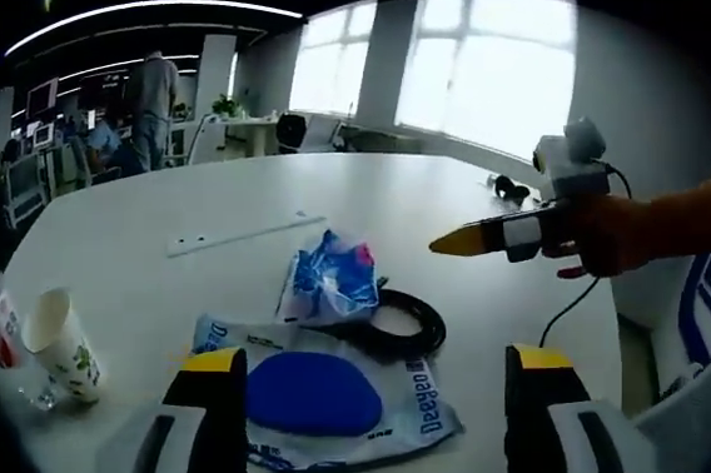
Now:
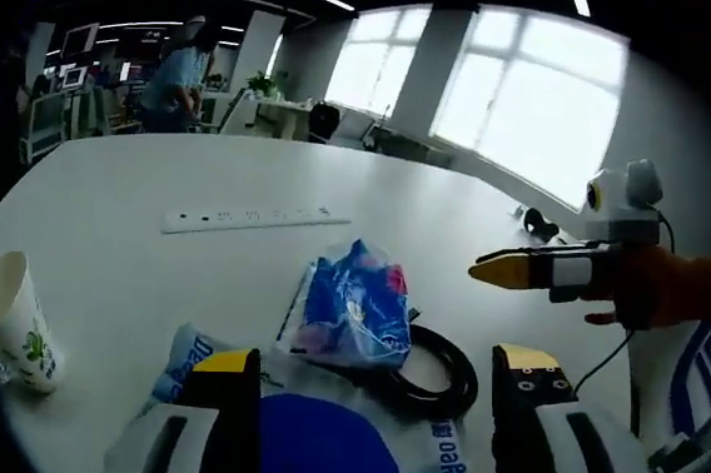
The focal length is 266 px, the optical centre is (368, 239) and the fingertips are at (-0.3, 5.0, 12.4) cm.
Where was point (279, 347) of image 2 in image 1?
[277, 320]
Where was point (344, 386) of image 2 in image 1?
[331, 340]
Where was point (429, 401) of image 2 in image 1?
[403, 344]
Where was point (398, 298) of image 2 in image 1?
[367, 268]
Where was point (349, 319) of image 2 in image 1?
[325, 288]
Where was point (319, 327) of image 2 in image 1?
[304, 300]
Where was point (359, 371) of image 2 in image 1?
[339, 326]
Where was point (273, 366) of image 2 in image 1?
[273, 334]
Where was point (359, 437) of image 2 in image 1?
[345, 378]
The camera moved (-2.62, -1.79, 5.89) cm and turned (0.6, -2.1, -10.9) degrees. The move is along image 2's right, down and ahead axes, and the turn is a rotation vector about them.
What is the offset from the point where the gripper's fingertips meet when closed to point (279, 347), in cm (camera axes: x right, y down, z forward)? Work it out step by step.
In image 1: (277, 320)
Lens distortion: too large to triangulate
Depth by eye ≈ 18.0 cm
Right of the camera ≈ -6.7 cm
Down from the camera ≈ 8.1 cm
From the fingertips = (right, down, depth) − fingertips = (-6.7, 8.1, 18.0) − (-0.3, 5.0, 12.4) = (-6.4, 3.1, 5.6) cm
Between the fingers? no
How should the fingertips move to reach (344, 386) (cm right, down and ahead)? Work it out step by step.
In image 1: (331, 340)
Lens distortion: too large to triangulate
Depth by eye ≈ 16.8 cm
Right of the camera ≈ -1.7 cm
Down from the camera ≈ 10.5 cm
From the fingertips = (right, down, depth) − fingertips = (-1.7, 10.5, 16.8) − (-0.3, 5.0, 12.4) = (-1.4, 5.5, 4.4) cm
Between the fingers? no
